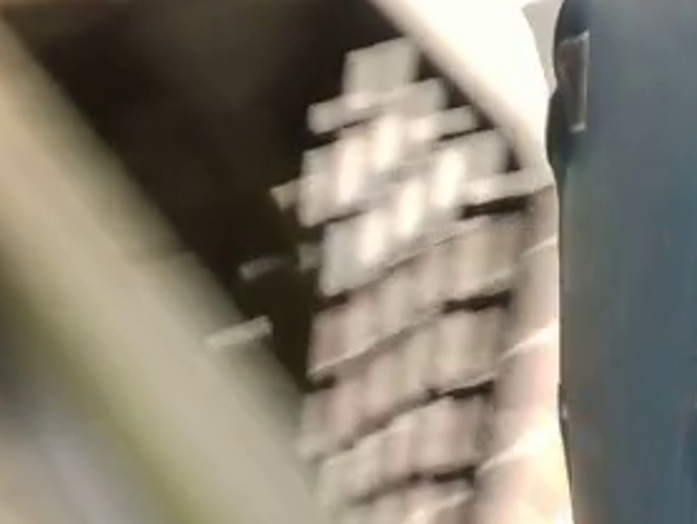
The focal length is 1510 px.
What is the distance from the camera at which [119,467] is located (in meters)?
0.297

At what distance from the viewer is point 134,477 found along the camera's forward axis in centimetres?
29.5

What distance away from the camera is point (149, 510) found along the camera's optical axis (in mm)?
294

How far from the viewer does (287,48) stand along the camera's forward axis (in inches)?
17.28

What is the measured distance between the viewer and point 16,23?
1.246 ft

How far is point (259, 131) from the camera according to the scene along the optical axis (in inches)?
17.15

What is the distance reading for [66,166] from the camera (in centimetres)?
32.5

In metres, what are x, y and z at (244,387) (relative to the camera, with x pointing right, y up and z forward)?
(-0.020, -0.024, 0.300)

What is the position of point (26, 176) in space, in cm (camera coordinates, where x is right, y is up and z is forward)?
(-6.5, 1.8, 31.9)

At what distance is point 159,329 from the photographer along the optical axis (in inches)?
11.87

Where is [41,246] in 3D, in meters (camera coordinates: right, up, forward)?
(-0.060, 0.003, 0.309)

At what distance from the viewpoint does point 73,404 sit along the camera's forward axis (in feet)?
0.996
